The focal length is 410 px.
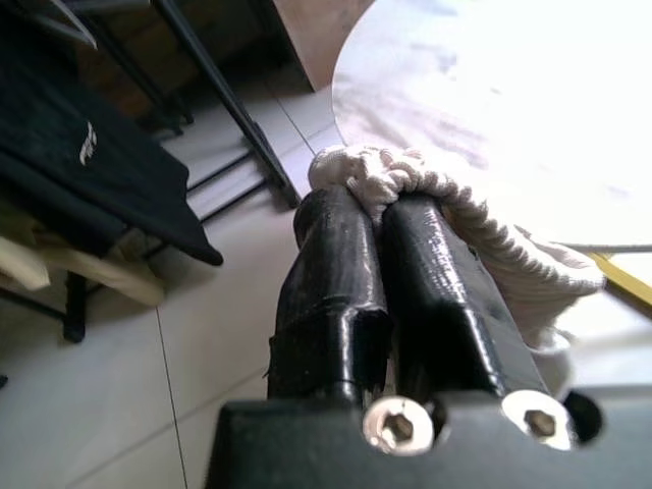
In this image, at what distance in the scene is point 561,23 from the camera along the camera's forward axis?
38.8 cm

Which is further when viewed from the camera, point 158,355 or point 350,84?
point 158,355

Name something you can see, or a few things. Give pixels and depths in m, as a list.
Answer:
- white knitted cloth [480,233]: 0.090 m

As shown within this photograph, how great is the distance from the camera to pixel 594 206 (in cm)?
25.9

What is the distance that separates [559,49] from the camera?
1.207 feet

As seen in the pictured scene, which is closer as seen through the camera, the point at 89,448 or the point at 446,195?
the point at 446,195

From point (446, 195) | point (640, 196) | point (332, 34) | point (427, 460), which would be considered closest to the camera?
point (427, 460)

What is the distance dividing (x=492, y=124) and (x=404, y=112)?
89 mm

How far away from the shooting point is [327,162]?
0.093 metres

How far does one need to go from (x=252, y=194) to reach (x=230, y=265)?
22.3 centimetres

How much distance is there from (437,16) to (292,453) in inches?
20.92

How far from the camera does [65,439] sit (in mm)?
873

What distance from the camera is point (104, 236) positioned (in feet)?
2.501

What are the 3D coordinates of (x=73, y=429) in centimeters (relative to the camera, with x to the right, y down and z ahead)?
(-53.9, 40.8, 87.9)

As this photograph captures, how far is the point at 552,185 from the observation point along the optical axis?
279mm

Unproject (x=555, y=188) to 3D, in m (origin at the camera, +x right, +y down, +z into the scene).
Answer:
(0.155, -0.034, 0.276)

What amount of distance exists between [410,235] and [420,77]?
0.400 metres

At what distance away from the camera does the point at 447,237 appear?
0.068 meters
